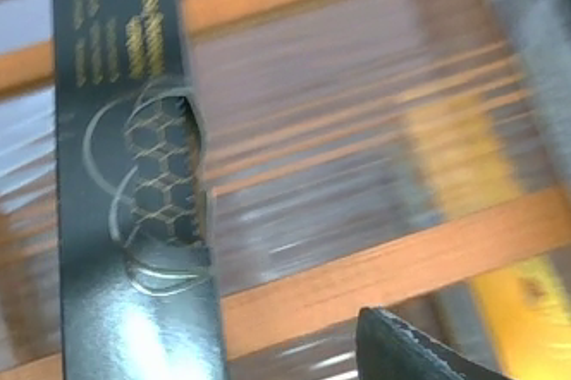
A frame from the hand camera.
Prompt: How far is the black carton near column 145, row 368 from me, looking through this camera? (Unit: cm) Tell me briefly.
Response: Somewhere near 16 cm.

